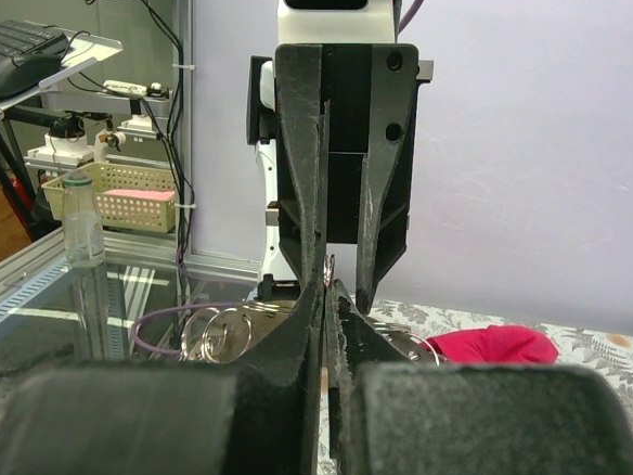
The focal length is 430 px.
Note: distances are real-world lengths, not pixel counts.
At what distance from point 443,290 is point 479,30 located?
0.497 m

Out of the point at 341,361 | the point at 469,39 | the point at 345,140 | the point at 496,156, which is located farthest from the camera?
the point at 496,156

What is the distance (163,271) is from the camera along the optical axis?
84.6 centimetres

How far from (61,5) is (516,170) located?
248.9 centimetres

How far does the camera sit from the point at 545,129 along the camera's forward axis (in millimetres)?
743

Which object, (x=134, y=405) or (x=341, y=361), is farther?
(x=341, y=361)

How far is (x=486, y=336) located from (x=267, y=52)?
58.9 centimetres

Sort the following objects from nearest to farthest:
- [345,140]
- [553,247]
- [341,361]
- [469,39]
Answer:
[341,361]
[345,140]
[469,39]
[553,247]

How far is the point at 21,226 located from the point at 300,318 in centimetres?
260.6

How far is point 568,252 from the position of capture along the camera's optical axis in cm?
83.0

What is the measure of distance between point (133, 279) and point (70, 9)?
213.4cm

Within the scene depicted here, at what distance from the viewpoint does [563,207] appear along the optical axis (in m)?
0.796

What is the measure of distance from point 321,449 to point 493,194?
80.0 centimetres

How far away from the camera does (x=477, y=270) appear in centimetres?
86.6

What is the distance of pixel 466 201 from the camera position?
0.811 meters

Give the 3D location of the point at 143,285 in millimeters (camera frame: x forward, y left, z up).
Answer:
(792, 319, -89)

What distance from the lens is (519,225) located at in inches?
32.22

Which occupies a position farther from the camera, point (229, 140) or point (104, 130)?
point (104, 130)

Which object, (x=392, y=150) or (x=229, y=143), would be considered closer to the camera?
(x=392, y=150)

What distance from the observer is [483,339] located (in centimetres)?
62.3

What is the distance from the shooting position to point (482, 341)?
62.2 centimetres

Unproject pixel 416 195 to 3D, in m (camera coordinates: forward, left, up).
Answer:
(0.817, -0.194, 0.081)

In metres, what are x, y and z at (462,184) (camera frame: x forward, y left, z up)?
(0.799, -0.278, 0.100)
